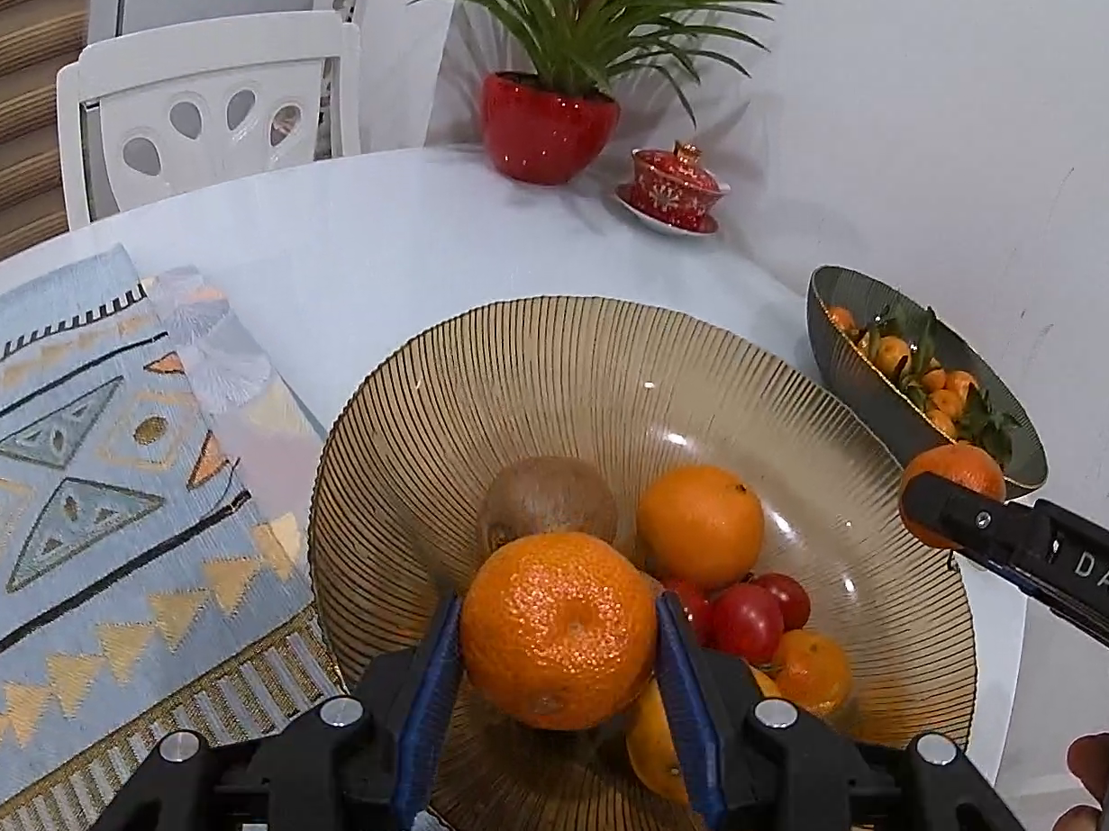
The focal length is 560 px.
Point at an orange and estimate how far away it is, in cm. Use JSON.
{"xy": [557, 619], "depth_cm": 10.4}
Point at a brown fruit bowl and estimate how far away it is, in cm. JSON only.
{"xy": [642, 392], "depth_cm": 28.4}
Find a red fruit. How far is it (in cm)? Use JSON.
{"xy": [747, 624], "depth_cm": 19.3}
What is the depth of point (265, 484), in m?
0.213
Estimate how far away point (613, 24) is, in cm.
41.9
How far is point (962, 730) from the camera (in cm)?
15.1
